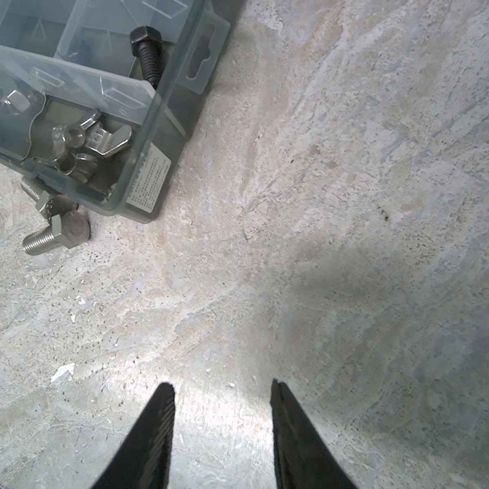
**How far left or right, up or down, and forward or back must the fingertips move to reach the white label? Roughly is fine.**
Left: 0.04m; up: 0.04m; forward: 0.10m

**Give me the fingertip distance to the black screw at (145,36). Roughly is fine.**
~0.21m

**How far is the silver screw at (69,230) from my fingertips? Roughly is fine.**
~0.15m

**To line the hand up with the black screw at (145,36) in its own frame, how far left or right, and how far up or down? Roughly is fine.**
Left: 0.05m; up: 0.12m

